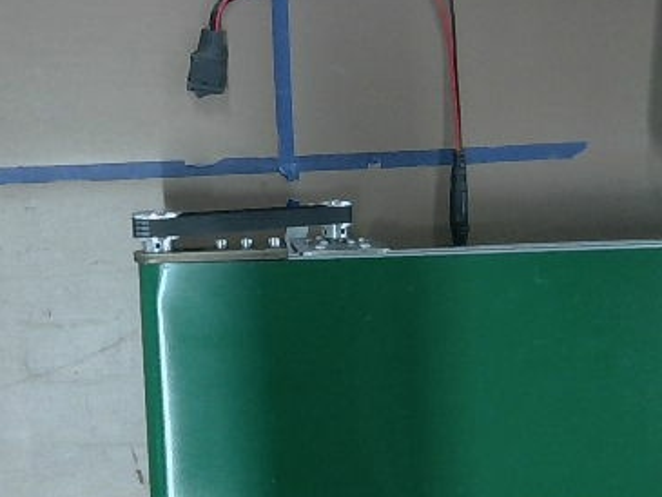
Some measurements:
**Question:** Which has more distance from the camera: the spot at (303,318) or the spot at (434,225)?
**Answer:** The spot at (434,225)

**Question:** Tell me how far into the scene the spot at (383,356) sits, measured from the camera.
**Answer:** 45.8 centimeters

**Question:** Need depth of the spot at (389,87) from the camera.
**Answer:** 51.4 centimeters

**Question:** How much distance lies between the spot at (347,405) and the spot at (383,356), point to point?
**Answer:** 3.3 centimeters

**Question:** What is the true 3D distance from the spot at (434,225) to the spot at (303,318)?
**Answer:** 12.4 centimeters

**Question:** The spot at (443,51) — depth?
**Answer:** 51.6 centimeters

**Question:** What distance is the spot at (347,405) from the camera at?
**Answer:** 45.8 centimeters

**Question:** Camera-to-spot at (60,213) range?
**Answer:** 49.7 centimeters

